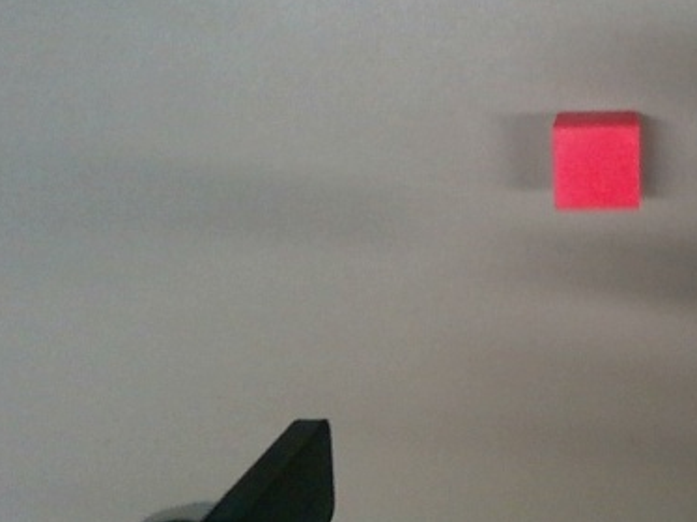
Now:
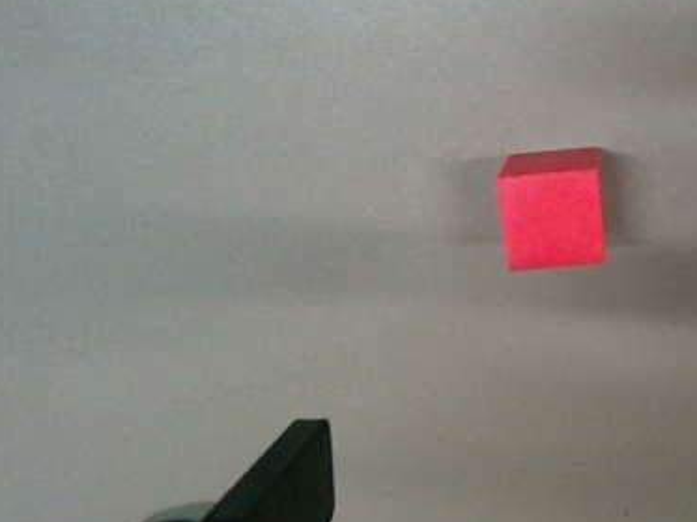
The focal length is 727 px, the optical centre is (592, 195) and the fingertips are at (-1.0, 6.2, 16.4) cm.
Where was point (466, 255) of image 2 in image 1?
[510, 199]
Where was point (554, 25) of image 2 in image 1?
[606, 2]
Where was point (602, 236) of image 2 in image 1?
[638, 186]
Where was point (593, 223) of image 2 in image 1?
[631, 174]
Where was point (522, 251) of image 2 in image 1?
[568, 193]
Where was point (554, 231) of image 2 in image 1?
[598, 178]
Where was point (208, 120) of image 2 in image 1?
[293, 64]
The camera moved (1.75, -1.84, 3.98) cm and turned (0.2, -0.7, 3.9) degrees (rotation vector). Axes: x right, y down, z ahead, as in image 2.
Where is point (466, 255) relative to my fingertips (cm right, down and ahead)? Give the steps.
Same point in image 1: (510, 199)
Lens distortion: small
Corrected for the turn = (510, 199) rotated by (-0.2, 0.7, -3.9) degrees = (520, 207)
Parallax in x = 520 - 466 = 54 px
Pixels from centre = 520 - 592 = -72 px
Depth = (focal length * move right - pixels from centre * move ahead) / parallax = (727 * 1.75 - (-72) * 3.98) / 54 = (1272.25 - (-286.56)) / 54 = 1558.81 / 54 = 28.9 cm
Right of the camera = (x - centre x) * depth / focal length = (466 - 592) * 28.9 / 727 = -5.0 cm
Down from the camera = (y - centre y) * depth / focal length = (255 - 195) * 28.9 / 727 = 2.4 cm
From the fingertips = (right, down, depth) - fingertips = (-5.0, 2.4, 28.9) - (-1.0, 6.2, 16.4) = (-4.0, -3.8, 12.5) cm
Between the fingers? no
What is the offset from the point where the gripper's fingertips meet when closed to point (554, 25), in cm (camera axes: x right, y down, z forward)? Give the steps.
Same point in image 1: (606, 2)
Lens distortion: small
Corrected for the turn = (606, 2) rotated by (-0.2, 0.7, -3.9) degrees = (602, 4)
Parallax in x = 602 - 554 = 48 px
Pixels from centre = 602 - 592 = 10 px
Depth = (focal length * move right - pixels from centre * move ahead) / parallax = (727 * 1.75 - 10 * 3.98) / 48 = (1272.25 - 39.8) / 48 = 1232.45 / 48 = 25.7 cm
Right of the camera = (x - centre x) * depth / focal length = (554 - 592) * 25.7 / 727 = -1.3 cm
Down from the camera = (y - centre y) * depth / focal length = (25 - 195) * 25.7 / 727 = -6.0 cm
From the fingertips = (right, down, depth) - fingertips = (-1.3, -6.0, 25.7) - (-1.0, 6.2, 16.4) = (-0.3, -12.2, 9.3) cm
Between the fingers? no
